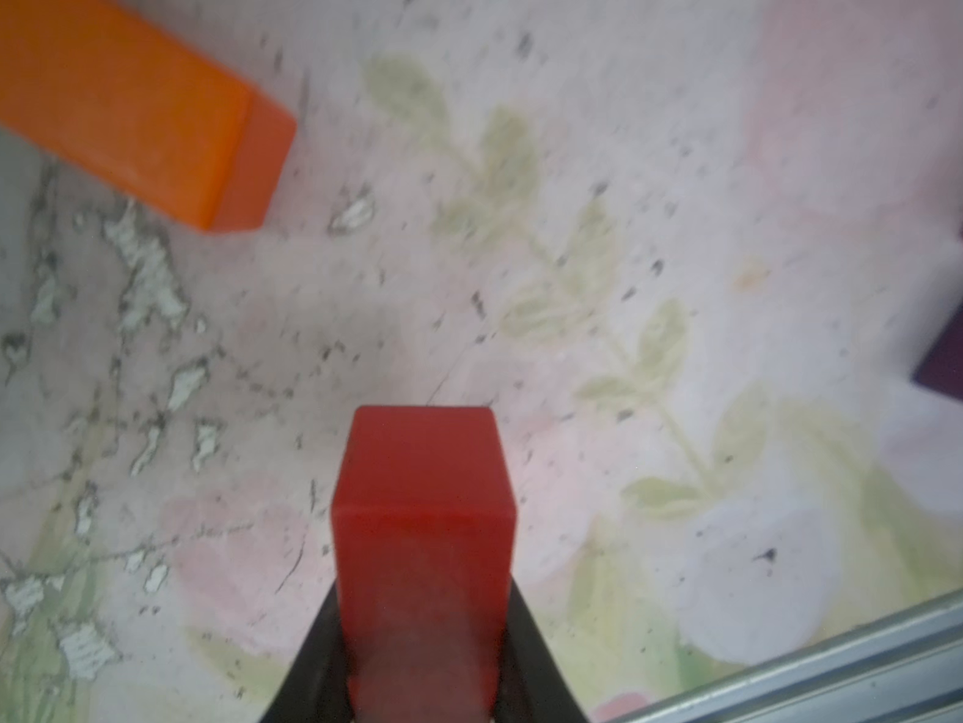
Input: Compute the left/right, up/down and forward/back components of the move to the glossy red painted wooden brick @ (422, 507), in the hand frame. [millimeters] Answer in JSON. Count right and up and forward as positive.
Output: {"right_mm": 0, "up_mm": 41, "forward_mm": -16}
